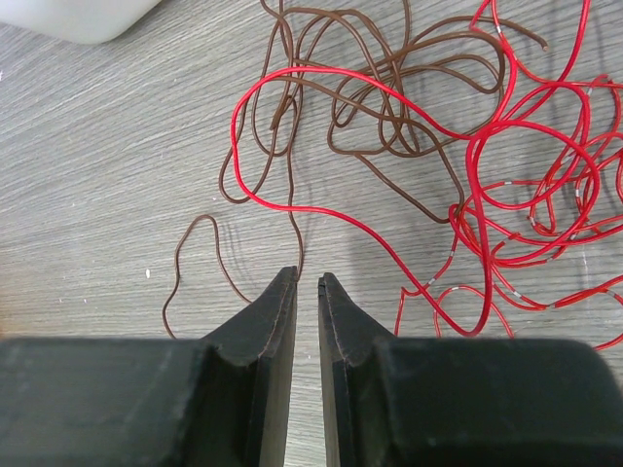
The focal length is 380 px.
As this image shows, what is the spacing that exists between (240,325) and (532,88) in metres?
0.151

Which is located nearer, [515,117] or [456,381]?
[456,381]

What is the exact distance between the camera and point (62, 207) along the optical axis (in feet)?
1.010

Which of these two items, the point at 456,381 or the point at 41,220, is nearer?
the point at 456,381

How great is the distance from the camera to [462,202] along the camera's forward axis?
0.160 metres

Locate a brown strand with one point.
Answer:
[384, 97]

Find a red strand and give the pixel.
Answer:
[530,185]

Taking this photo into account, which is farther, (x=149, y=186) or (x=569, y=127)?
(x=149, y=186)

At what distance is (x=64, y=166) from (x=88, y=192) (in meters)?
0.035

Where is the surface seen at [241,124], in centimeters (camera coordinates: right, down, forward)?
(-4.1, -6.3, 21.9)

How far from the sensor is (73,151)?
0.296 m

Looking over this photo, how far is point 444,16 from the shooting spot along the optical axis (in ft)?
0.556

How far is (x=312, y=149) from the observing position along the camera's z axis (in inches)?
8.03

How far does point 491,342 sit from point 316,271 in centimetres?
17.5

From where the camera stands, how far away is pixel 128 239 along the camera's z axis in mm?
275

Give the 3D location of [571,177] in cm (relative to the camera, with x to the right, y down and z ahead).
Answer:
(10.2, -2.2, 14.8)

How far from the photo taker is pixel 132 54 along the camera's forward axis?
25.8cm

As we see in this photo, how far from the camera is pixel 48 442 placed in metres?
0.029

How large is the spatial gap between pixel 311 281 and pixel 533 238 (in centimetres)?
11.0
